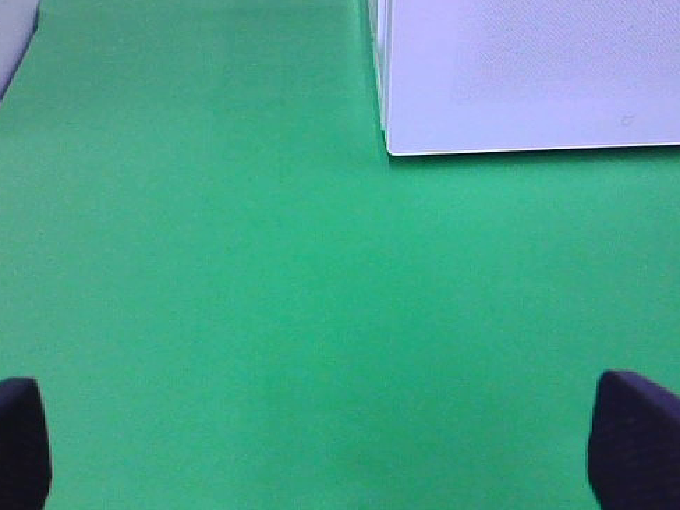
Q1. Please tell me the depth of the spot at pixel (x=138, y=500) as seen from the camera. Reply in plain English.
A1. Its depth is about 38.2cm.

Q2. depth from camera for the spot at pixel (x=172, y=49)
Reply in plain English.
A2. The depth is 67.9cm.

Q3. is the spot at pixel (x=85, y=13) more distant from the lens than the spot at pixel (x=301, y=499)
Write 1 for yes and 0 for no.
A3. 1

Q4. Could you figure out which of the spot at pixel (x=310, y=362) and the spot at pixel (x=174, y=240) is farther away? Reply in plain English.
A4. That would be the spot at pixel (x=174, y=240).

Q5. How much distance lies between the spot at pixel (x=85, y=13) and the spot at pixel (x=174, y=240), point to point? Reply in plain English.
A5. About 36.1cm.

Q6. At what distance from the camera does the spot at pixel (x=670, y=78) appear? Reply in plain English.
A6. I'd estimate 50.0cm.

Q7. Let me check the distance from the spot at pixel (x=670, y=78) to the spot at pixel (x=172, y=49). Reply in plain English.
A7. Approximately 44.8cm.

